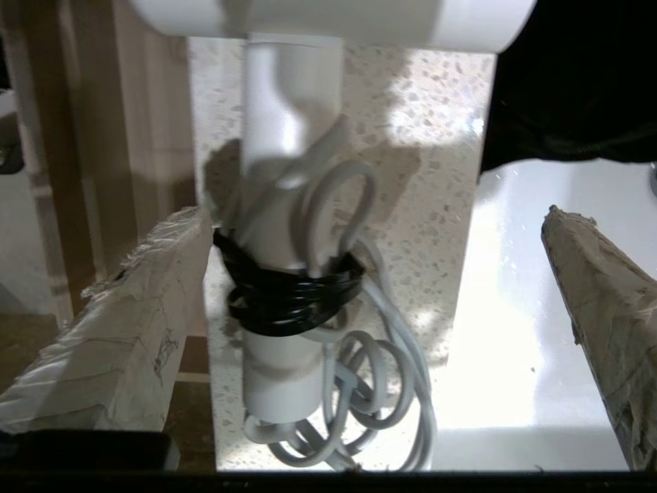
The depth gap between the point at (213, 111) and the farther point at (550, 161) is 11 centimeters.
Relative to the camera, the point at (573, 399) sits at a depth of 39 centimeters.
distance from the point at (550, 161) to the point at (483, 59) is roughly 16 centimeters
